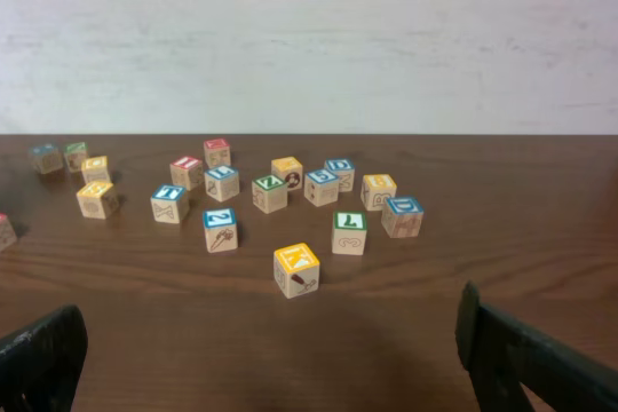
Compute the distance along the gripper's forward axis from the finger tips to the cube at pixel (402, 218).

Still 25.9 centimetres.

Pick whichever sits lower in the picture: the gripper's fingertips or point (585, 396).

Point (585, 396) is lower in the picture.

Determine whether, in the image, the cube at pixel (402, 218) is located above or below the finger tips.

In the image, the cube at pixel (402, 218) is above the finger tips.

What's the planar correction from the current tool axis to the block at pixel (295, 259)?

The gripper should go 2.2 centimetres right and 10.0 centimetres down.

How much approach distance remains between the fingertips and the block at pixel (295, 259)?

19.2 centimetres or so.

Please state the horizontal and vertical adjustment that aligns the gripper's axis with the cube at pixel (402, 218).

To line the gripper up with the cube at pixel (402, 218) in its own frame, it should move 13.2 centimetres right and 9.4 centimetres down.

